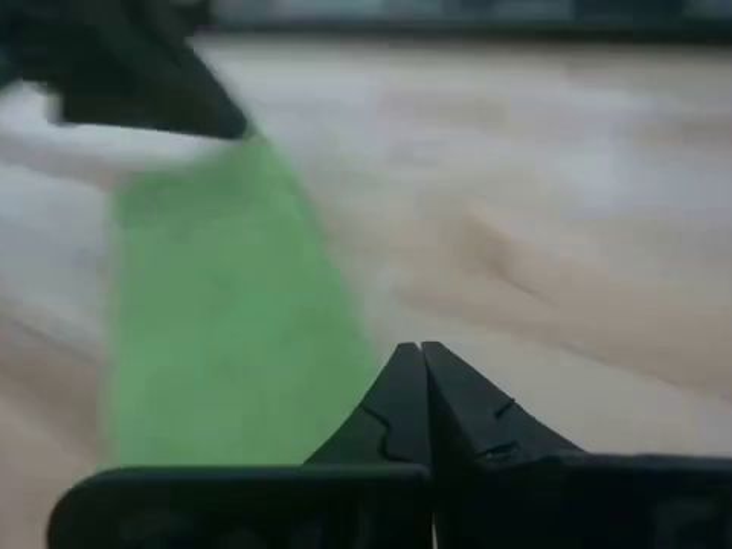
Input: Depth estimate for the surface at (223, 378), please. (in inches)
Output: 7.8 in
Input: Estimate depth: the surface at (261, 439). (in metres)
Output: 0.176 m
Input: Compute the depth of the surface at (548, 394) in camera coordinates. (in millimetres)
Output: 169 mm
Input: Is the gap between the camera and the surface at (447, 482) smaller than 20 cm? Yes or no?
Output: yes
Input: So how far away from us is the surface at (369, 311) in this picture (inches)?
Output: 8.2 in
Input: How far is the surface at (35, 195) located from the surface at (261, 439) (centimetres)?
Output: 27.2 cm
